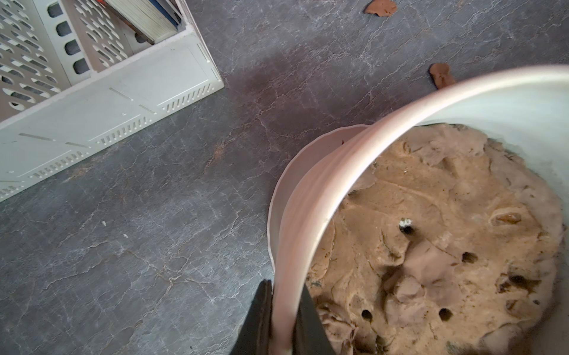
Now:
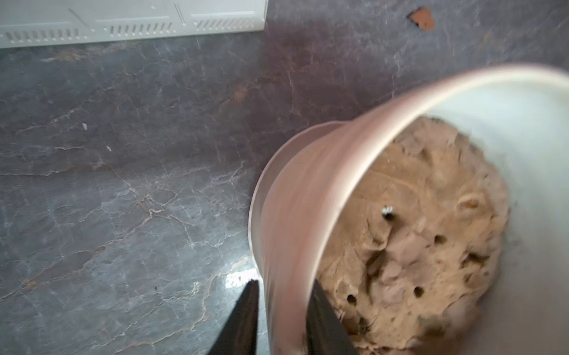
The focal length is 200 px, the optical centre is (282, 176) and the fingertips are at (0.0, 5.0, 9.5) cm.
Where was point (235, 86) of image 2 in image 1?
[213, 146]
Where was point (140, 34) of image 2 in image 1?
[125, 134]
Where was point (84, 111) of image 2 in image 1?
[101, 211]
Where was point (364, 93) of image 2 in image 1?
[339, 105]
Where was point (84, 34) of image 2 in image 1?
[85, 152]
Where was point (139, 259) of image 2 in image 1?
[171, 324]
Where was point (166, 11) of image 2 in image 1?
[136, 112]
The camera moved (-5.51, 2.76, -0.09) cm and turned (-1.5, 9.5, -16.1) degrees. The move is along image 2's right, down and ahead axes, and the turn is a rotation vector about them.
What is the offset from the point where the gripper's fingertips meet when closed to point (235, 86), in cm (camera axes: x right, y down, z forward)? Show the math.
Match in image 1: (213, 146)
Lens distortion: small
With the camera's turn undone = (213, 146) rotated by (1.5, -9.5, 16.1) degrees = (186, 114)
Shift in x = 186 - 235 = -49 px
Pixels from centre = 186 - 282 = -96 px
Depth = (focal length * move right - pixels from centre * move ahead) / shift = (200 * (-5.51) - (-96) * (-0.09)) / (-49) = (-1102 - 8.64) / (-49) = -1110.64 / (-49) = 22.7 cm
Right of the camera ~ -5.3 cm
Down from the camera ~ -9.5 cm
From the fingertips = (right, down, depth) - fingertips = (-5.3, -9.5, 22.7) - (0.0, 5.0, 9.5) = (-5.3, -14.5, 13.2) cm
Would closing now pinch that exact spot? no
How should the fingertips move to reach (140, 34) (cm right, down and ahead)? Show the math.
Match in image 1: (125, 134)
Lens distortion: small
With the camera's turn undone = (125, 134) rotated by (1.5, -9.5, 16.1) degrees = (84, 67)
Shift in x = 84 - 140 = -56 px
Pixels from centre = 84 - 282 = -198 px
Depth = (focal length * move right - pixels from centre * move ahead) / shift = (200 * (-5.51) - (-198) * (-0.09)) / (-56) = (-1102 - 17.82) / (-56) = -1119.82 / (-56) = 20.0 cm
Right of the camera ~ -14.3 cm
Down from the camera ~ -13.4 cm
From the fingertips = (right, down, depth) - fingertips = (-14.3, -13.4, 20.0) - (0.0, 5.0, 9.5) = (-14.3, -18.4, 10.5) cm
Would closing now pinch that exact spot? no
